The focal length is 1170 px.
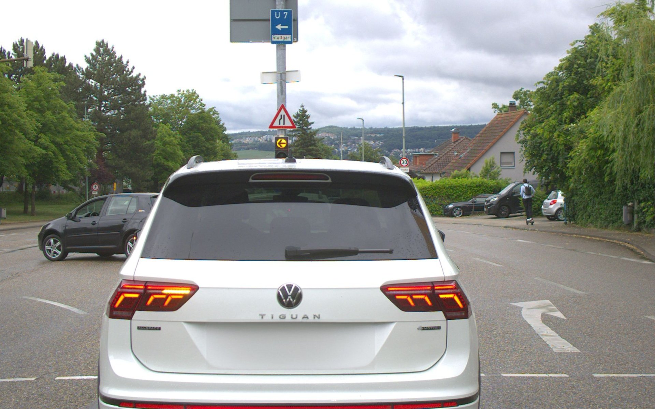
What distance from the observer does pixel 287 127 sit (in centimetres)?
3399

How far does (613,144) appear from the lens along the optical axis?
39.2m

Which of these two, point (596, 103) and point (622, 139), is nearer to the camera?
point (622, 139)

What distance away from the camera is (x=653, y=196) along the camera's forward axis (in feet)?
125

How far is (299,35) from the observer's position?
111 feet

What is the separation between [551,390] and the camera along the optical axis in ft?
29.3

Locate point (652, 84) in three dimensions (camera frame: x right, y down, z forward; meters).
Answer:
(8.88, -3.13, 31.74)

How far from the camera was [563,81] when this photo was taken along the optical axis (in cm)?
4721

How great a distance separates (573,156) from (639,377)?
3692 centimetres

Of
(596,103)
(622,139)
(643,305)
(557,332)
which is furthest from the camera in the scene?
(596,103)

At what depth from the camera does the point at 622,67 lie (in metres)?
39.2

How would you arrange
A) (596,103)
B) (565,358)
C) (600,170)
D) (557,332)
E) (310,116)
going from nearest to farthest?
(565,358), (557,332), (310,116), (600,170), (596,103)

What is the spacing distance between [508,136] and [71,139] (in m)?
29.6

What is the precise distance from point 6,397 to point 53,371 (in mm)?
1180

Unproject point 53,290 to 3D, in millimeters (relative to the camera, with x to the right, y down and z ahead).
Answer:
(-4108, 1360, 17638)

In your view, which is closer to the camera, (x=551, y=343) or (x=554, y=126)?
(x=551, y=343)

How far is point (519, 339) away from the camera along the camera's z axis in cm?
1174

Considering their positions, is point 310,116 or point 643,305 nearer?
point 643,305

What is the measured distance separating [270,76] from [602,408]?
26.5m

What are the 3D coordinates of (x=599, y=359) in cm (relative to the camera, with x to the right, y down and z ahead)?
(244, 141, 1043)

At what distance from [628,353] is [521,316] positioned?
2979mm

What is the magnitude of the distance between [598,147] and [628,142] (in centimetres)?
661

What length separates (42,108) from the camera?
66.8 m
